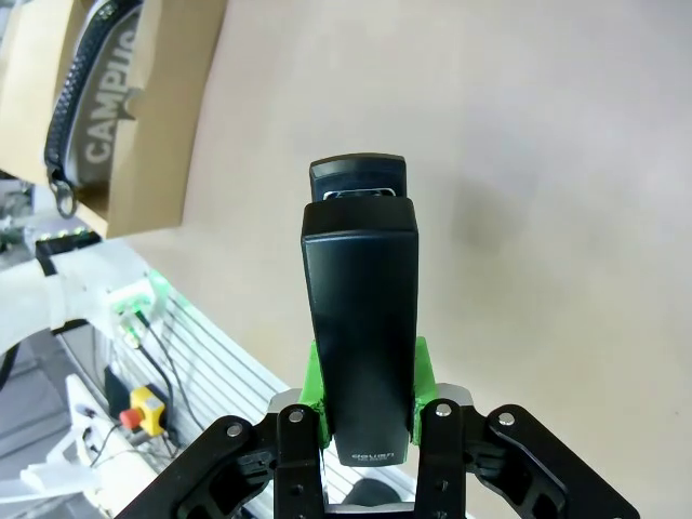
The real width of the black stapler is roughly 28 mm.
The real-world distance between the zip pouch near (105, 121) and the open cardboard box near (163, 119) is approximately 104 mm.
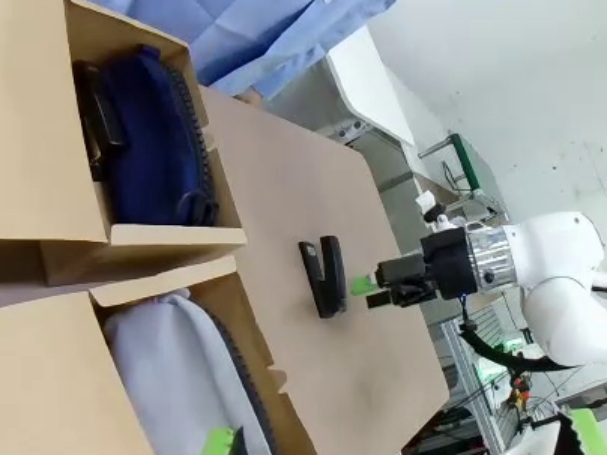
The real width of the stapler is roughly 55 mm.
